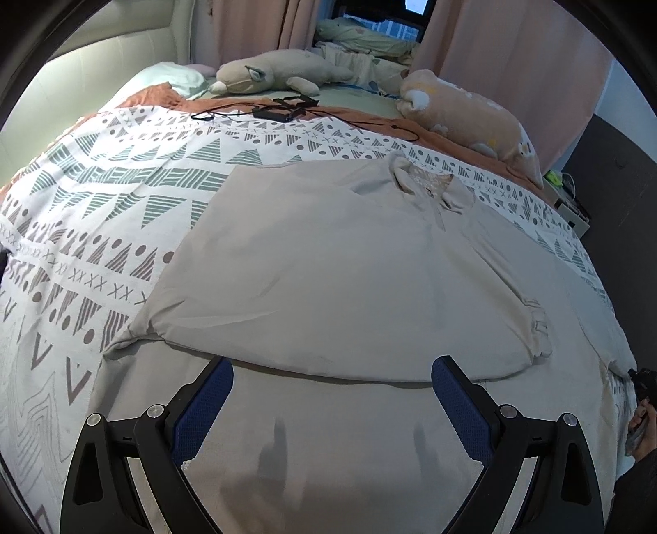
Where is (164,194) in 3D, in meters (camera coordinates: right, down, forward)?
(-0.246, -0.136, 0.300)

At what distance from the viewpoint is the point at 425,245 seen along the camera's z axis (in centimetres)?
30.7

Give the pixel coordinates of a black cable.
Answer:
[336,116]

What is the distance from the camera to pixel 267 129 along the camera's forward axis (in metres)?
0.479

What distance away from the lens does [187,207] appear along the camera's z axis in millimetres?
293

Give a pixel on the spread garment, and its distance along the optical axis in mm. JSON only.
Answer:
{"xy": [349, 267], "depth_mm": 261}

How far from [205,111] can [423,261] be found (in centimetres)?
71.5

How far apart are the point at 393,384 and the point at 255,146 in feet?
1.509

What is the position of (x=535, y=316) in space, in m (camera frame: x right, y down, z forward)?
(0.272, 0.040, 0.251)

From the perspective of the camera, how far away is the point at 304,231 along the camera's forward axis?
0.922 ft

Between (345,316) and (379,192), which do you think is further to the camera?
(379,192)

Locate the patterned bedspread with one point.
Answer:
(103, 214)

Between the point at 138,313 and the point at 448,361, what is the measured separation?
9.26 inches

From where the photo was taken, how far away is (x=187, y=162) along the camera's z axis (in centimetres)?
35.5

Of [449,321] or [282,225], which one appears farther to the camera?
[282,225]

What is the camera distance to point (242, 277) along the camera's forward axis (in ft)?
0.748

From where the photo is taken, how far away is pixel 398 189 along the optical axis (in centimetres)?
38.0

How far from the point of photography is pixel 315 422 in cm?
17.2

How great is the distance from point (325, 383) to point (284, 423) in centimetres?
4.7
